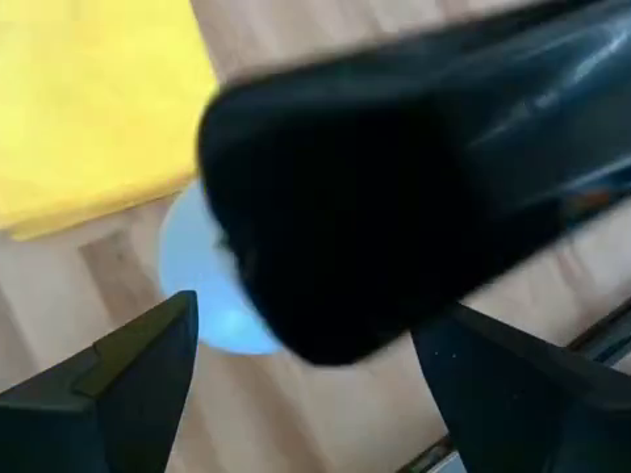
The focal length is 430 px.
Q: quick check: the yellow cloth near (83, 80) left or right of the tool tip
A: left
Q: In this wrist-cam shot, should you move up or down to point straight at the yellow cloth near (83, 80)?
A: up
Q: What's the approach distance from the fingertips to the yellow cloth near (83, 80)?
A: approximately 17.4 centimeters
